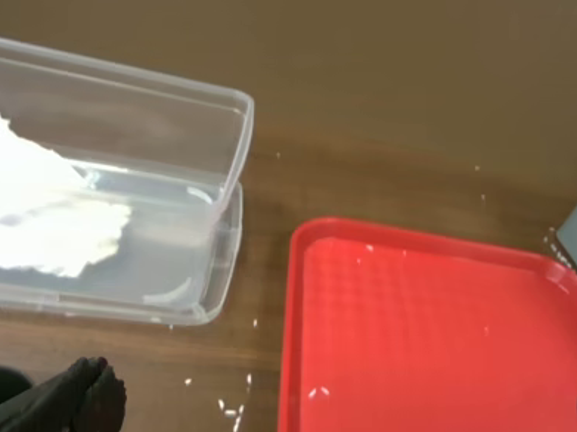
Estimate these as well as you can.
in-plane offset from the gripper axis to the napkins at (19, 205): Left: 24 cm, down: 7 cm
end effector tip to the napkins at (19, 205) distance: 34 cm
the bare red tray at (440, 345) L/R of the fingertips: Right
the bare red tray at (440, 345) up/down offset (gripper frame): Down: 19 cm
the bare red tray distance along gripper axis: 22 cm
